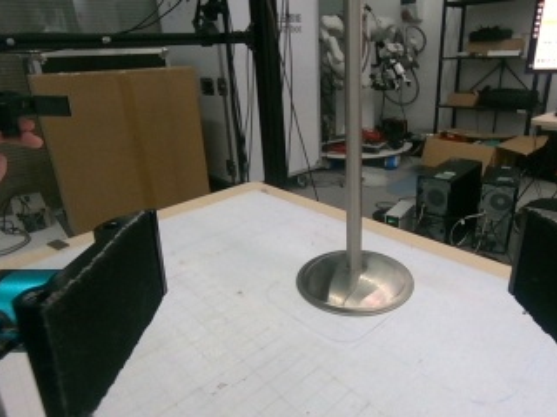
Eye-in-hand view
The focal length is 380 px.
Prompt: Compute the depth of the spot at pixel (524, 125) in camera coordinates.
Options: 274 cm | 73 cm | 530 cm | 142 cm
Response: 274 cm

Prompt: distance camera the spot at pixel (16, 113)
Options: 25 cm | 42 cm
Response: 42 cm

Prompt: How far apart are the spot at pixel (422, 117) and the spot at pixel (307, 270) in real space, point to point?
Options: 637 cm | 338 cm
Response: 338 cm

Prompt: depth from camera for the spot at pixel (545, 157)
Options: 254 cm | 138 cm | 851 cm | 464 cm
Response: 254 cm

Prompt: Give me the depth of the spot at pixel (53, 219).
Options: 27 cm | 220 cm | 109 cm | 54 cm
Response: 220 cm

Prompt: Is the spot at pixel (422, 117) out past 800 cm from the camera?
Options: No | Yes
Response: No

